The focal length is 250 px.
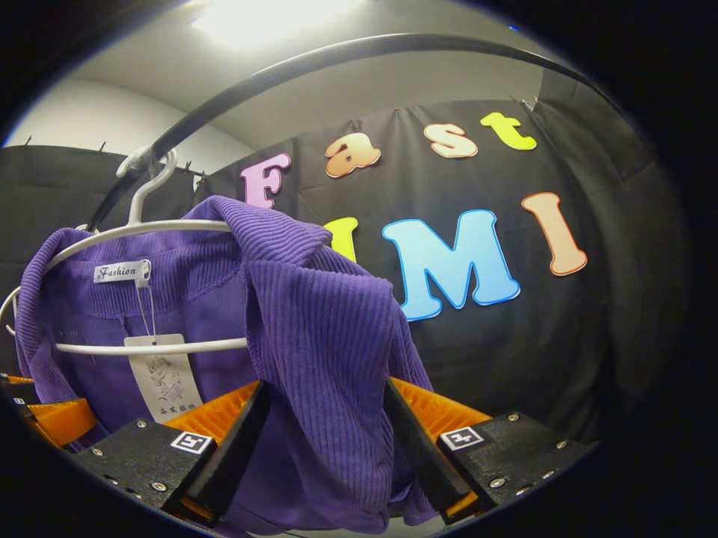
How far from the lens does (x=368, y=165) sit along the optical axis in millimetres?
789

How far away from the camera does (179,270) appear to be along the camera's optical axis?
14.0 centimetres

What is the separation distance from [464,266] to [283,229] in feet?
1.83

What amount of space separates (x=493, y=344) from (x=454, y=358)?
4.32 inches

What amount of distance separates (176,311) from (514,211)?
2.539ft

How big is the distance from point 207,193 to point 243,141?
1.75m

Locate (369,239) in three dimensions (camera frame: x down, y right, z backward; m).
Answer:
(-0.097, 0.031, -0.691)

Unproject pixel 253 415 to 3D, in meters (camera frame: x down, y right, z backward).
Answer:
(0.086, -0.050, -0.092)

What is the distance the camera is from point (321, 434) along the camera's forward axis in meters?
0.09

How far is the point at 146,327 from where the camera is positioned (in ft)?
0.38

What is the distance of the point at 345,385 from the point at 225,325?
0.311 feet

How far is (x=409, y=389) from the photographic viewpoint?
0.391 ft

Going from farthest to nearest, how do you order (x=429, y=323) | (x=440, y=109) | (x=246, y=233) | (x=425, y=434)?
(x=440, y=109) > (x=429, y=323) > (x=246, y=233) > (x=425, y=434)

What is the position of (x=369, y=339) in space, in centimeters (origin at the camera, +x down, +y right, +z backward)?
(3.8, 0.5, -10.9)

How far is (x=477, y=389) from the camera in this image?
0.49m

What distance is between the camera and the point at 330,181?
2.667 feet

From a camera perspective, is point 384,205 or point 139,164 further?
point 384,205

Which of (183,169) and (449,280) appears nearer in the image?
(449,280)

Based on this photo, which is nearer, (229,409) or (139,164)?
(229,409)

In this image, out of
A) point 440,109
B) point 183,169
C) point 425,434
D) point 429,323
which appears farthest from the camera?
point 183,169

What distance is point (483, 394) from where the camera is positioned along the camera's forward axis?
0.48m

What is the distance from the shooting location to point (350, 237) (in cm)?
71.3

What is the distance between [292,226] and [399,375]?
0.13 meters
